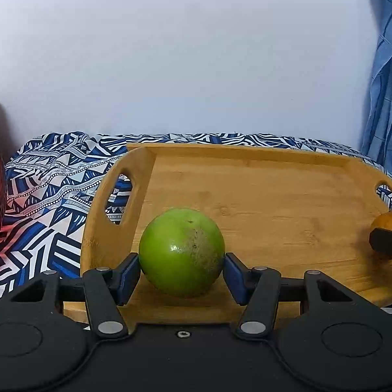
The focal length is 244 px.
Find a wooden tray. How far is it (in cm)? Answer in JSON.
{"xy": [267, 200], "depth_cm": 25.5}
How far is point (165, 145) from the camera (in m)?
0.332
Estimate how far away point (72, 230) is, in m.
0.230
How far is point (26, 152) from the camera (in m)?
0.450
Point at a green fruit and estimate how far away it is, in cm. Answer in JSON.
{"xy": [180, 252], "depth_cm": 12.6}
